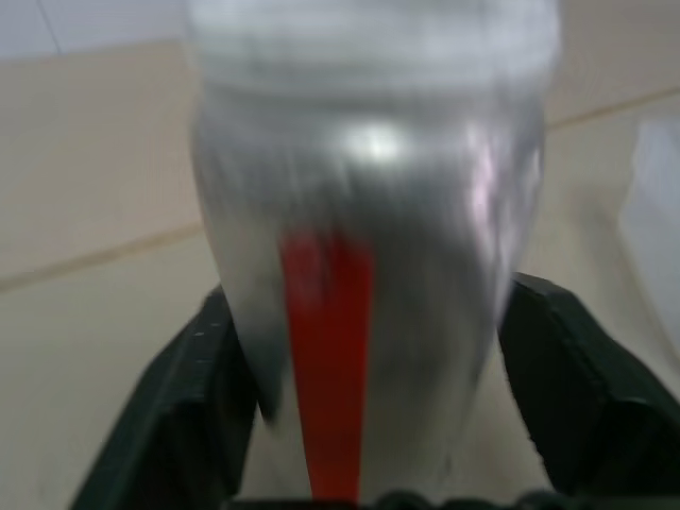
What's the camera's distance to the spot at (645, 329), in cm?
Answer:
Roughly 15.1 cm from the viewpoint.
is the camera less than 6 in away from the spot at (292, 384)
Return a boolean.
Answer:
true
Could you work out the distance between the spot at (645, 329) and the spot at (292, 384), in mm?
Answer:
The distance is about 147 mm.
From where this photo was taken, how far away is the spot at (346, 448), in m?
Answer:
Its depth is about 0.066 m.
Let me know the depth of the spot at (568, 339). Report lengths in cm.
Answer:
6.7 cm.
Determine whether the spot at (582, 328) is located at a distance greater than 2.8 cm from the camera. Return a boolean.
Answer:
true
